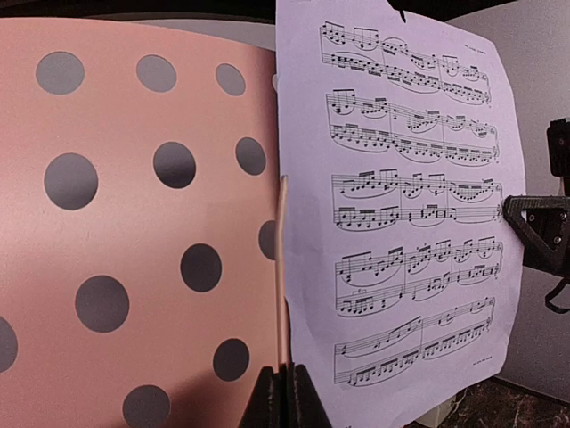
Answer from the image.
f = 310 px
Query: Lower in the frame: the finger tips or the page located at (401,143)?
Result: the finger tips
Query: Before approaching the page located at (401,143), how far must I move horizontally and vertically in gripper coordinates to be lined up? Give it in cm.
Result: 7.1 to the right and 5.7 up
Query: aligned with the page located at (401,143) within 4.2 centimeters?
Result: no
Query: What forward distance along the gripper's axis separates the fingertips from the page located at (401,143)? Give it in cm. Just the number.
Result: 11.1
